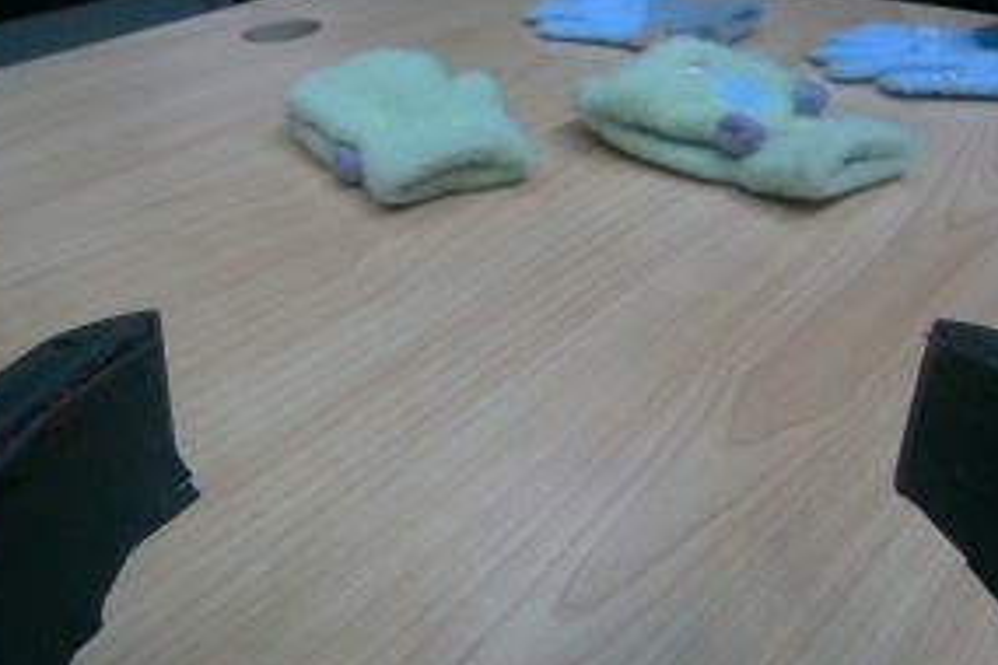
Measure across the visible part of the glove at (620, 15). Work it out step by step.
Actual size ≈ 13.0 cm
Edges: (527, 10), (757, 24)
Apparent size = √((757 − 527)² + (24 − 10)²) = 230 px
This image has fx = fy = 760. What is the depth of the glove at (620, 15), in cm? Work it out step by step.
Distance = focal length × actual size ÷ apparent size = 760 × 13.0 ÷ 230 = 43.0 cm
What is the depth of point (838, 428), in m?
0.17
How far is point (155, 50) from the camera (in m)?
0.46
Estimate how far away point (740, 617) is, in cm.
13.9
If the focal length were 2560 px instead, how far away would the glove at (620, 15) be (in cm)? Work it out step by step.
Distance = focal length × actual size ÷ apparent size = 2560 × 13.0 ÷ 230 = 144.7 cm
